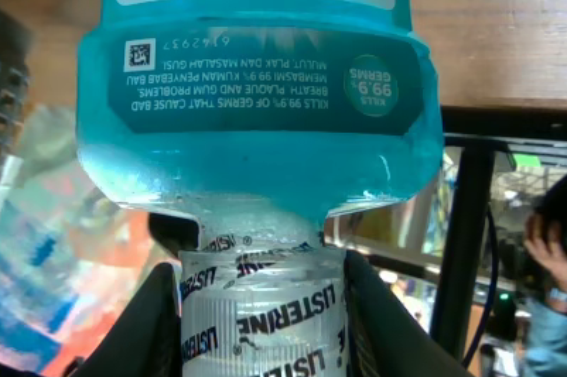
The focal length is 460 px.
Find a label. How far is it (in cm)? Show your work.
Pixel: (236, 78)
Edge pixels: (264, 129), (265, 27)
Apparent size = √((265 − 264)² + (129 − 27)²) = 102 px
Physical size ≈ 1.7 cm
Depth = focal length × physical size / apparent size = 460 × 1.7 / 102 = 7.7 cm
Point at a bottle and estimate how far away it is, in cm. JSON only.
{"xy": [260, 122], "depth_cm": 7.1}
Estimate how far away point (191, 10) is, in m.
0.08
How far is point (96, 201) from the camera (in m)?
1.00
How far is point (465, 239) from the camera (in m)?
0.33
